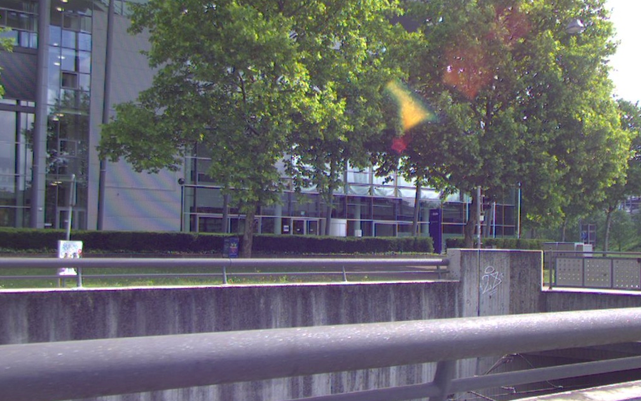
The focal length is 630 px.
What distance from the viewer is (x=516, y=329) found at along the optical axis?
1326 centimetres

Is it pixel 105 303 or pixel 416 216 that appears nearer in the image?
pixel 105 303

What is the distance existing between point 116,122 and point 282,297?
113 feet

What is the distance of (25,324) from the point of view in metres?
8.52

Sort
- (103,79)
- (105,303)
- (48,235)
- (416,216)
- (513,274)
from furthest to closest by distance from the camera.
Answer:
(416,216)
(103,79)
(48,235)
(513,274)
(105,303)

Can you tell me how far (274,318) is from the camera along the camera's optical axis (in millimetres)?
10403

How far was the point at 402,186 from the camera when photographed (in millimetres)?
55611

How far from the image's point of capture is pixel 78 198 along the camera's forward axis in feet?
146

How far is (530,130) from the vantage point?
2791 cm

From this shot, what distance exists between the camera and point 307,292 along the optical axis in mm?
10699

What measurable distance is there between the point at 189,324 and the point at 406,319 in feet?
13.9

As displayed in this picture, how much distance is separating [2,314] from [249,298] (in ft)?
11.8

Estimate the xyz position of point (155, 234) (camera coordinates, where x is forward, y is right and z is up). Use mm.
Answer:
(31376, -8261, -1655)

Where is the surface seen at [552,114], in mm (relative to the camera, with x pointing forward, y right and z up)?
(28944, 10680, 3773)

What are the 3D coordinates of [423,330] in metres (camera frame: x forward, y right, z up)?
(11.96, 1.99, -2.41)

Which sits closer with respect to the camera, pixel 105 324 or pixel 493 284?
pixel 105 324

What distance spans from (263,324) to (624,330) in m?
6.89

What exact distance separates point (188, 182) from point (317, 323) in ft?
113

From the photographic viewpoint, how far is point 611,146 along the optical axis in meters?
29.9

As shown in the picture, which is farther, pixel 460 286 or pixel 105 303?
pixel 460 286

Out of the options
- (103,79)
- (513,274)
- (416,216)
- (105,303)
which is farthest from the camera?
(416,216)

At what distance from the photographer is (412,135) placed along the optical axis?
28.8 meters

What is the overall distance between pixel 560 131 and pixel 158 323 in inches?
922
